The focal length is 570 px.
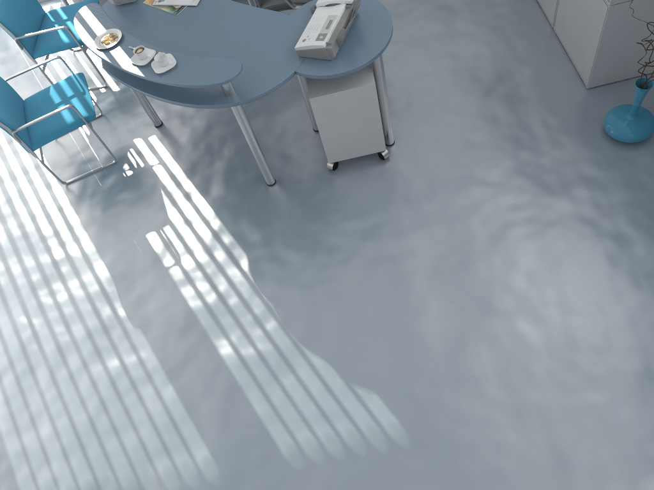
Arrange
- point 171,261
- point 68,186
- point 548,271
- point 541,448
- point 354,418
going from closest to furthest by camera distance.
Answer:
1. point 541,448
2. point 354,418
3. point 548,271
4. point 171,261
5. point 68,186

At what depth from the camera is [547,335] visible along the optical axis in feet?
8.80

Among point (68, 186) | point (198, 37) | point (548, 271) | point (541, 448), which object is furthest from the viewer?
point (68, 186)

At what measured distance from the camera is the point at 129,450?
279cm

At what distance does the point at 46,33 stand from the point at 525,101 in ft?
11.0

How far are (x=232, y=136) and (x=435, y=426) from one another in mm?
2244

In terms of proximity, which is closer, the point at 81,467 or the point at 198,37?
the point at 81,467

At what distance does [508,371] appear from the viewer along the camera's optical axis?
8.65 ft

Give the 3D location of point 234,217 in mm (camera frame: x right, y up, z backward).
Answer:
(-559, 167, -3405)

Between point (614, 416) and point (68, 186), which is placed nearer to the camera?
point (614, 416)

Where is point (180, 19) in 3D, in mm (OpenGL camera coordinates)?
(-839, 1292, -3241)

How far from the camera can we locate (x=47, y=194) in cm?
381

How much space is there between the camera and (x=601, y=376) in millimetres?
2544

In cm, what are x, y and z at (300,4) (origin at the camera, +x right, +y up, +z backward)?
(-17, 155, -365)

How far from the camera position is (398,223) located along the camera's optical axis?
316cm

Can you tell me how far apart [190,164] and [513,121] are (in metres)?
2.04

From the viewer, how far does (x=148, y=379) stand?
9.74ft

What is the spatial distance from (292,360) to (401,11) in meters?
2.65

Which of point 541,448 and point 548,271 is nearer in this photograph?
point 541,448

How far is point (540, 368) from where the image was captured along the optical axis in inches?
103

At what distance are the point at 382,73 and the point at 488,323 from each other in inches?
54.8

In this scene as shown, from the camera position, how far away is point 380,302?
293 centimetres

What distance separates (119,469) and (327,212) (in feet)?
5.65
